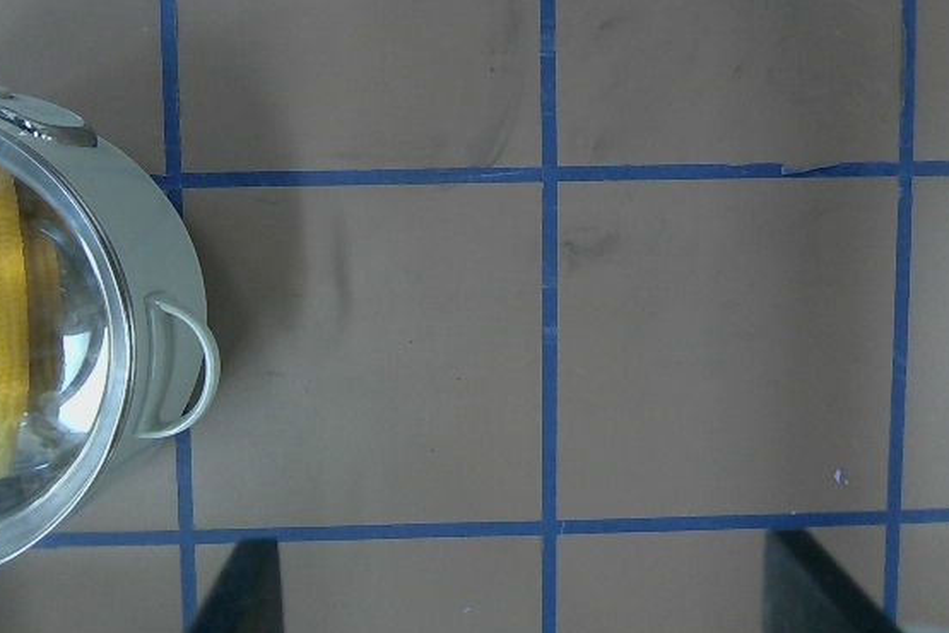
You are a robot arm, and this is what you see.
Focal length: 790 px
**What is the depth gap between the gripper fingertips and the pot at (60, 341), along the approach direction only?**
0.295 metres

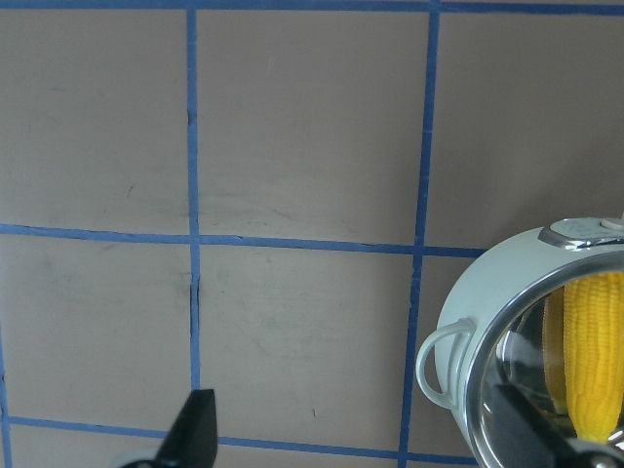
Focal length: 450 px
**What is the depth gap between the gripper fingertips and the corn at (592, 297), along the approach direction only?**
0.215 metres

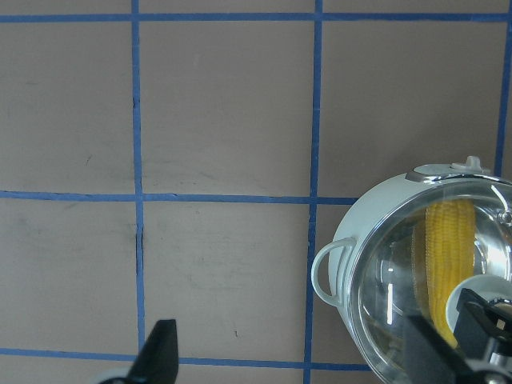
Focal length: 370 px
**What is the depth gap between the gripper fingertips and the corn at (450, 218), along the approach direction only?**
0.243 metres

